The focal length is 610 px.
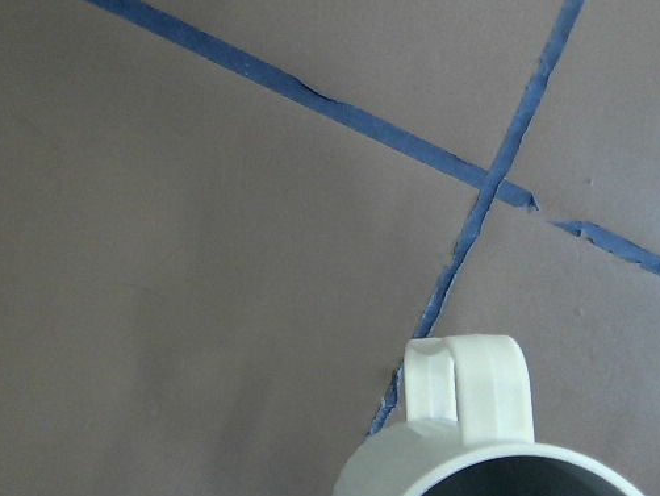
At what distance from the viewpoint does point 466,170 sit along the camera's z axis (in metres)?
0.31

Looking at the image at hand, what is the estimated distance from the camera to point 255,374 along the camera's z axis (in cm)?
30.6

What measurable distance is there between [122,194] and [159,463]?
0.14 m

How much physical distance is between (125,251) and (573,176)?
0.755ft

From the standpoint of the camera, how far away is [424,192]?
0.31 m

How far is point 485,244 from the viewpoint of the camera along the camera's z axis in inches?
12.64

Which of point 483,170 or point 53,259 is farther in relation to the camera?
point 483,170

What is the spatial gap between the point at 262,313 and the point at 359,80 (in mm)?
122

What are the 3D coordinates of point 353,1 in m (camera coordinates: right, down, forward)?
(0.010, -0.113, 0.288)

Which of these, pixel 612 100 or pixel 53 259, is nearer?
pixel 53 259

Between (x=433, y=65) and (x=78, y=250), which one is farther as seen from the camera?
(x=433, y=65)

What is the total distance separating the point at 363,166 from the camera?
30.1 centimetres

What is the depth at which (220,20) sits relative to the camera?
0.28 m

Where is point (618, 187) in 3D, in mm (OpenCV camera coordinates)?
(153, -32, 332)

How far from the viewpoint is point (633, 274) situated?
343 mm

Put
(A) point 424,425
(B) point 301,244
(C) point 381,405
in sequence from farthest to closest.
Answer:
(C) point 381,405 → (B) point 301,244 → (A) point 424,425

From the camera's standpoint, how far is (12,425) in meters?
0.28

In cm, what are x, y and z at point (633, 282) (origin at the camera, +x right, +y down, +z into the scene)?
(16.8, 1.9, 34.4)

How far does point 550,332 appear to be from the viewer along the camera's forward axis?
33.8 centimetres

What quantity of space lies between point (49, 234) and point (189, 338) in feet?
0.27

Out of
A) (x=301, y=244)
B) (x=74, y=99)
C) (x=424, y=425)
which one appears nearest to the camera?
(x=424, y=425)

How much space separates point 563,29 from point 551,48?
0.01 metres

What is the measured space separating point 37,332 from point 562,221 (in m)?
0.27
